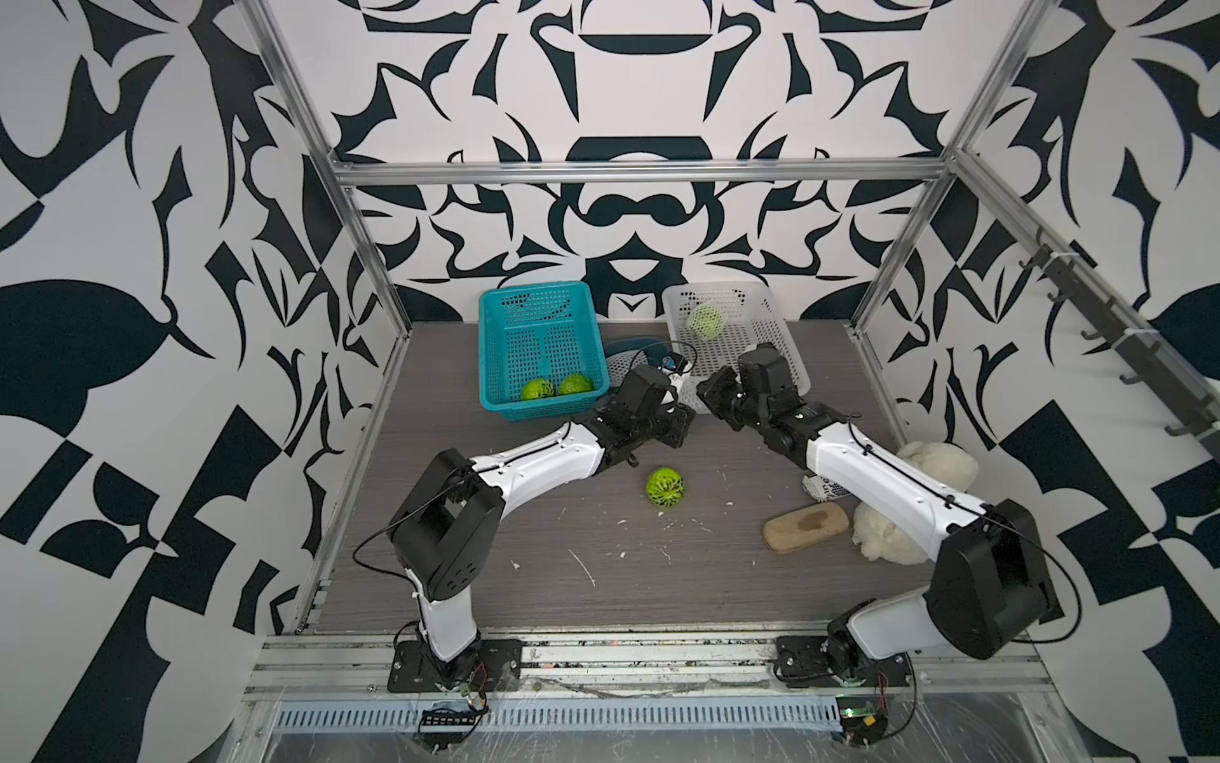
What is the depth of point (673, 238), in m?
1.087
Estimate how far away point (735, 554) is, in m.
0.868
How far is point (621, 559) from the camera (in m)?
0.866
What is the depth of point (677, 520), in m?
0.909
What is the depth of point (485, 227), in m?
1.065
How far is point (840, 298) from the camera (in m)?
1.211
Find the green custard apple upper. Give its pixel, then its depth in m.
(664, 488), 0.880 m
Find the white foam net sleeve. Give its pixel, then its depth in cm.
(706, 320), 112.8 cm
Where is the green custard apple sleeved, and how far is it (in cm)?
(706, 322), 113.1 cm
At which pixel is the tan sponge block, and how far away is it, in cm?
(783, 531), 86.1 cm
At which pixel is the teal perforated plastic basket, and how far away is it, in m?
(528, 332), 1.201 m
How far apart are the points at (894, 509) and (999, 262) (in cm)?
60.3
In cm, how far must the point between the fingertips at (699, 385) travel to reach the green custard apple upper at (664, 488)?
19.8
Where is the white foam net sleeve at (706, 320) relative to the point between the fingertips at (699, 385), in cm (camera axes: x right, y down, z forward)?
6.3, -14.5, 26.1
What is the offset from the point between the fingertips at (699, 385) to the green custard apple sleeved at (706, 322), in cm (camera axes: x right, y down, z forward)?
6.4, -14.1, 26.4
